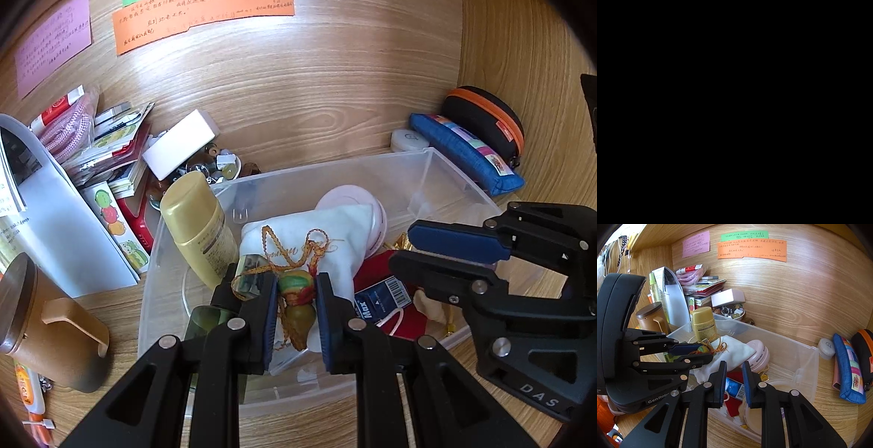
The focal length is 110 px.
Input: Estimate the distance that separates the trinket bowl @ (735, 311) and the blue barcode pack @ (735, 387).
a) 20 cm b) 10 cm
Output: a
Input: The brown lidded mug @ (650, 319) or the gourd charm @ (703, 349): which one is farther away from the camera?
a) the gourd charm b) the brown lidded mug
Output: b
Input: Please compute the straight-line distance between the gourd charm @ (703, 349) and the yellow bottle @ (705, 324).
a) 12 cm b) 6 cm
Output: b
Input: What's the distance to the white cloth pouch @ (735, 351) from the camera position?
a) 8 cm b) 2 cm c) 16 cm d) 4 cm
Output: c
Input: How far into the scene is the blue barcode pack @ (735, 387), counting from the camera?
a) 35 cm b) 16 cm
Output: b
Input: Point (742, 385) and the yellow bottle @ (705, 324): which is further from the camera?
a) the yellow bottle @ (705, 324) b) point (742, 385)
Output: a
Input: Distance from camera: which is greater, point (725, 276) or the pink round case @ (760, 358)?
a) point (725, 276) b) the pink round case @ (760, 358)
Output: a
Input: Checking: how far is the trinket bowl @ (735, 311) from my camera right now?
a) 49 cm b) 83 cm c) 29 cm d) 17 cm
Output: c
